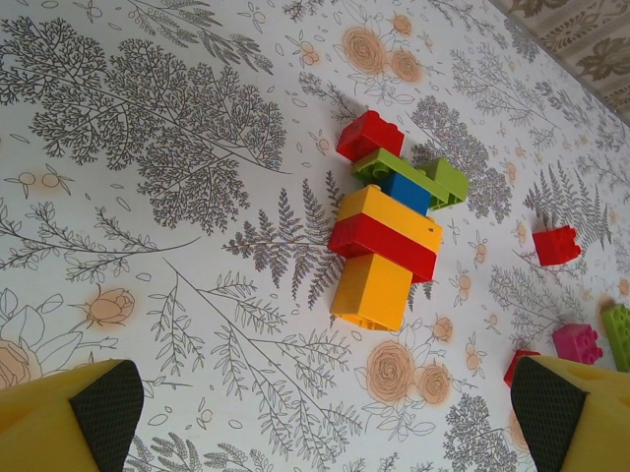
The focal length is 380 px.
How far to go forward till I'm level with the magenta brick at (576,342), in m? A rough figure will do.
0.19m.
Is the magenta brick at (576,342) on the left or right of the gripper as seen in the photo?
Right.
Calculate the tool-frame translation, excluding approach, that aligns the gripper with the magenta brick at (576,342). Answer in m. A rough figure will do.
Right: 0.22m and down: 0.16m.
